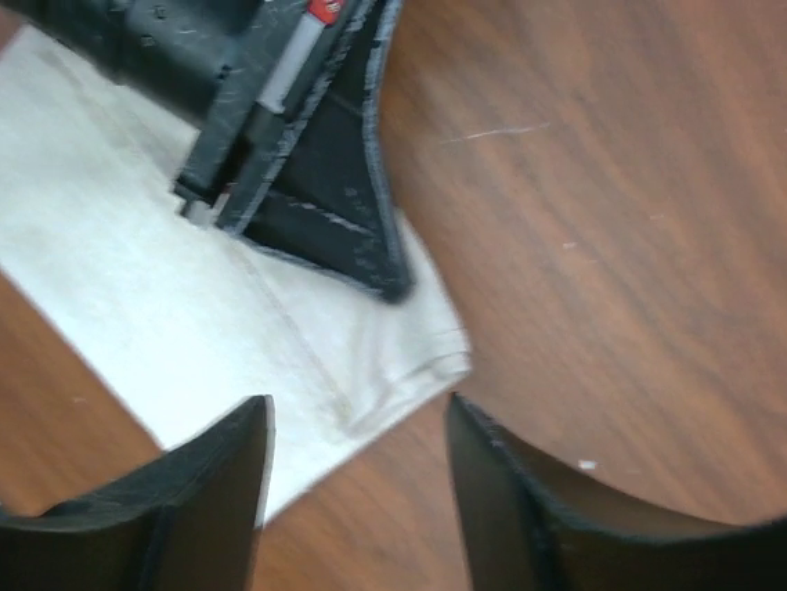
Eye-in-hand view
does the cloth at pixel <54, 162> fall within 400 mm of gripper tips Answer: Yes
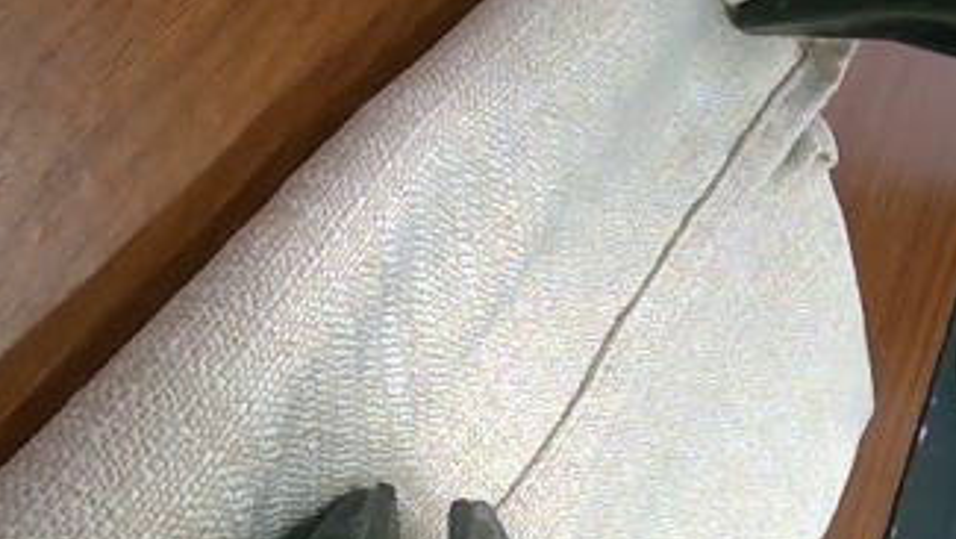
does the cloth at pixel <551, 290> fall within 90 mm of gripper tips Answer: Yes
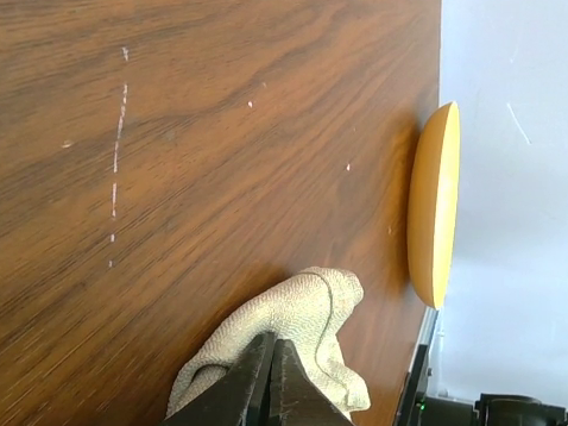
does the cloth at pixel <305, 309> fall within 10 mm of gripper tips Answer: No
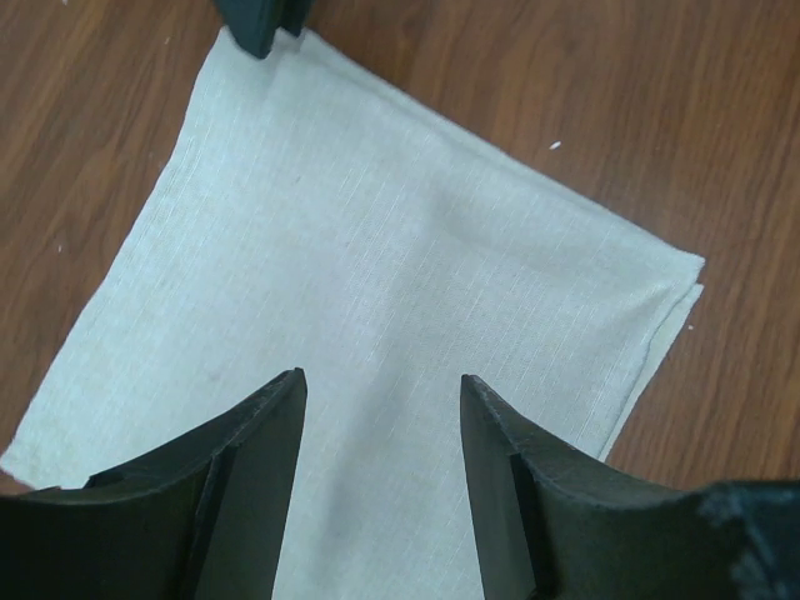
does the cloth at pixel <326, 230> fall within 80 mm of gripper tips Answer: No
